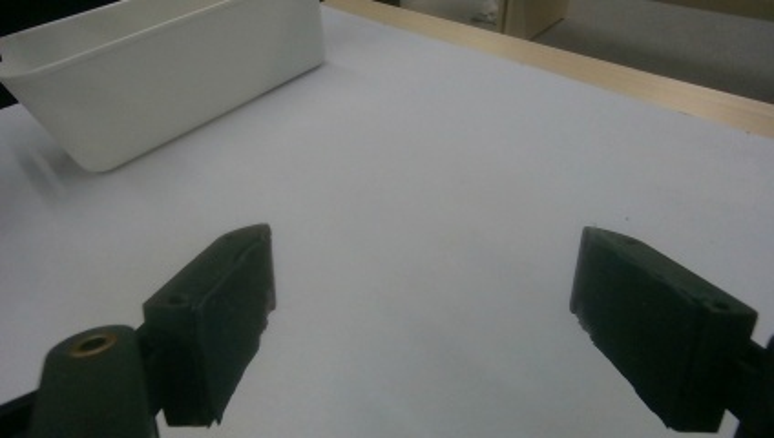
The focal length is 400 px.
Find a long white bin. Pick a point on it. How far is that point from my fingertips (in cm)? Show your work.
Where the fingertips would meet: pixel (418, 241), depth ≈ 11.2 cm
Long white bin: pixel (126, 72), depth ≈ 30.9 cm
Ahead = object depth − fingertip depth = 30.9 − 11.2 = 19.7 cm
Right of the fingertips ≈ -21.3 cm
Down from the fingertips ≈ -12.2 cm
Distance = √(ahead² + right² + down²) = √(19.7² + (-21.3)² + (-12.2)²) = 31.5 cm
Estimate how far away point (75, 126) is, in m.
0.307
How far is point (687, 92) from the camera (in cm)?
38.8
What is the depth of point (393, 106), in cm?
37.7
